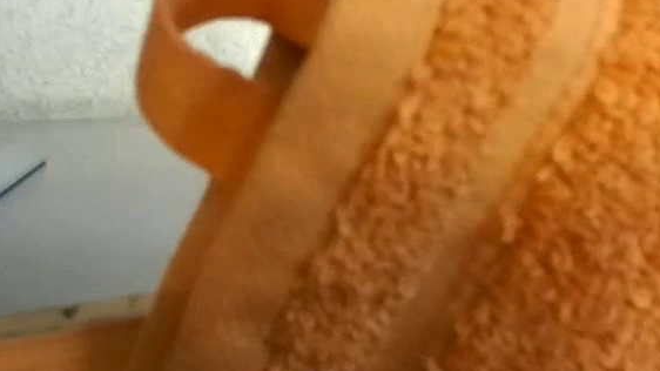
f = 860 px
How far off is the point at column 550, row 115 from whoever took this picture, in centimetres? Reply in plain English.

It's roughly 12.5 centimetres from the lens.

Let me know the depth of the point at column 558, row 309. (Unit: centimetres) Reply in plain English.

12.3 centimetres from the camera.

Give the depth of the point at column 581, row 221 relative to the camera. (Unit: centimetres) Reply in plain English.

Approximately 12.2 centimetres.

